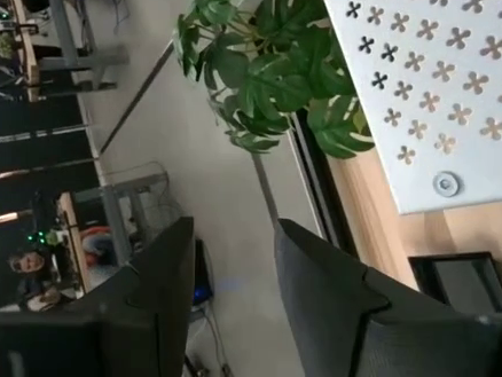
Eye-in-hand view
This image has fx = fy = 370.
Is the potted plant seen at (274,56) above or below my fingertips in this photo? Above
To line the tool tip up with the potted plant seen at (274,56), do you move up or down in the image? Up
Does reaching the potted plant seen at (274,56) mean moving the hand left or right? Right
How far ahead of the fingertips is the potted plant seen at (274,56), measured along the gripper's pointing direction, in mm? Around 190 mm
